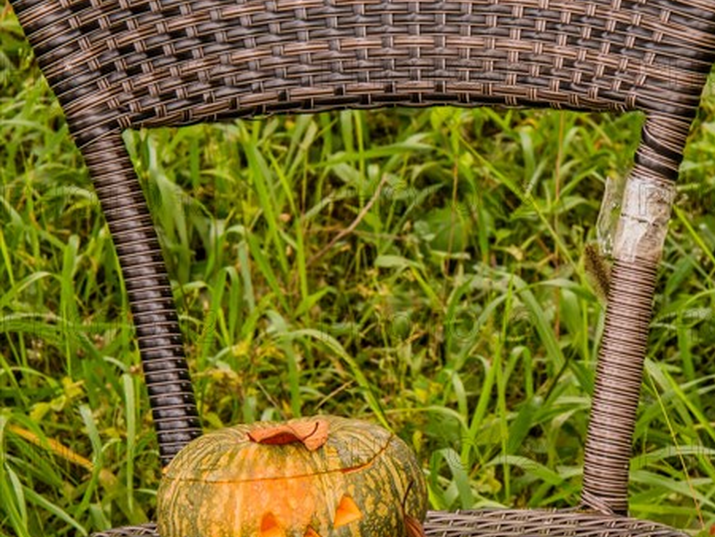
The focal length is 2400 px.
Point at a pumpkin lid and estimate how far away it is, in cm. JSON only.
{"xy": [280, 450], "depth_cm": 150.5}
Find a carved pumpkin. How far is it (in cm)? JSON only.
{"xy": [289, 506], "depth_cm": 147.9}
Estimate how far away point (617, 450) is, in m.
1.732
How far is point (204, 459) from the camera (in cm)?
152.1
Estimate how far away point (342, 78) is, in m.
1.783
